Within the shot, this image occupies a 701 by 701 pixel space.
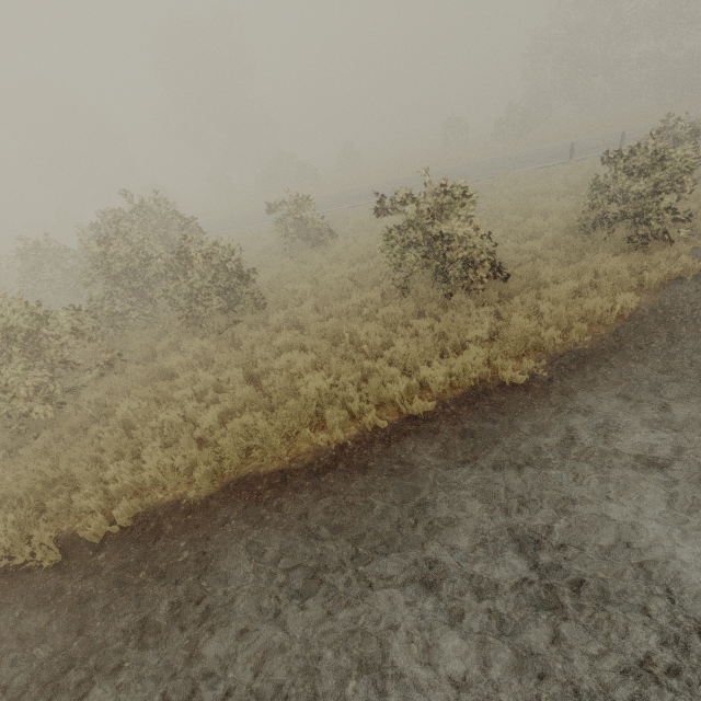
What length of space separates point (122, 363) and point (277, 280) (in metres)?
4.95

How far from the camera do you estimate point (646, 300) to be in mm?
7363

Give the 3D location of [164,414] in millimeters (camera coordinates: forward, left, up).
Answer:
(6402, 3391, -1170)

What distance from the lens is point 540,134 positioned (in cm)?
2947

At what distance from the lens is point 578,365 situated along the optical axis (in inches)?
243

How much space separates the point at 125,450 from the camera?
6.00m

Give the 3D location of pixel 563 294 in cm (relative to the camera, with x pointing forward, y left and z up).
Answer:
(718, -436, 116)

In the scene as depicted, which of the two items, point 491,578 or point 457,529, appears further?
point 457,529

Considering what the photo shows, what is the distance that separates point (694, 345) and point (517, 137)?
32.8 m

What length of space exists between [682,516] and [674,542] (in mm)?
383

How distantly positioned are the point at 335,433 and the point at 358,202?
19.0m

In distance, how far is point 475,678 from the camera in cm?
318

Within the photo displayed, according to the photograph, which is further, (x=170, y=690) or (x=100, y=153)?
(x=100, y=153)

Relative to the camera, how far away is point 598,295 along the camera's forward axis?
727 cm

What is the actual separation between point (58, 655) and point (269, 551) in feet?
8.22

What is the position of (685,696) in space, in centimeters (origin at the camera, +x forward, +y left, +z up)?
(286, -273, -282)

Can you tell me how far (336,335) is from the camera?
26.7 ft

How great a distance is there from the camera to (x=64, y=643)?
4074mm

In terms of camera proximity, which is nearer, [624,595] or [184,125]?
[624,595]

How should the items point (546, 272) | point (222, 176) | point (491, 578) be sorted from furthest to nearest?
point (222, 176)
point (546, 272)
point (491, 578)

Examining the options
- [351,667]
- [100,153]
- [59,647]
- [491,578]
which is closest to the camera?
[351,667]

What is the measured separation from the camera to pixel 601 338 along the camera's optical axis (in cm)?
662
